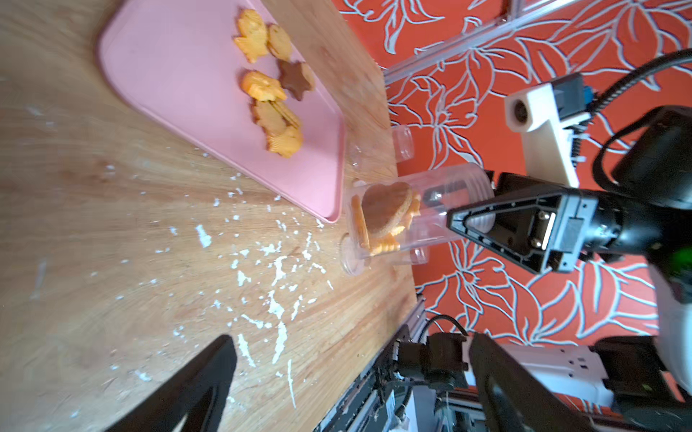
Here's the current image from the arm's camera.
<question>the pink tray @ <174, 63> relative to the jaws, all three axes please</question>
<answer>To get to the pink tray: 158 millimeters to the left, 99 millimeters up and 186 millimeters forward.</answer>
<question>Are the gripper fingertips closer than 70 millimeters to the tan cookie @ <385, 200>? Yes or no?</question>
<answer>no</answer>
